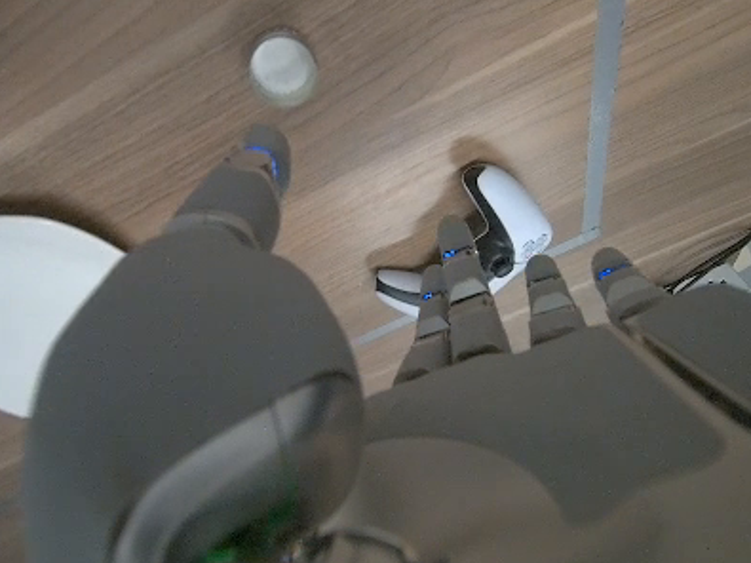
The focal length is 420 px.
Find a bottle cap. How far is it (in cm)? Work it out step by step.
Pixel: (280, 69)
Edge pixels: (260, 93), (307, 46)
Span in the image = sqrt((307 - 260)^2 + (93 - 46)^2) = 66 px
Physical span: about 3.8 cm
Depth = focal length * physical span / span in the image = 420 * 3.8 / 66 = 24.2 cm
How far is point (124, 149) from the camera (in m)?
0.275
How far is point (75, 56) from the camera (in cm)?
23.1
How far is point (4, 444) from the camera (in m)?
0.483
